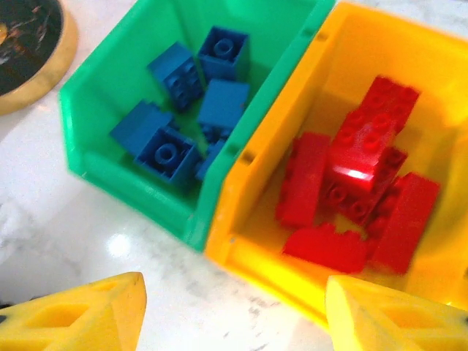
In the left-right direction, the red lego near column 296, row 208 is displaced from the claw by 0.04 meters right.
Compared with the fingertips, the hollow-side-up blue lego near column 223, row 54 sits off to the side by 0.01 meters left.
From the hand's current position, the yellow-orange bin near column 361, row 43 is to the right.
The along-axis distance from the fingertips to the red lego near column 296, row 208 works out to 0.09 meters.
In the wrist camera image, pointing straight at the yellow-orange bin requires the gripper to move up.
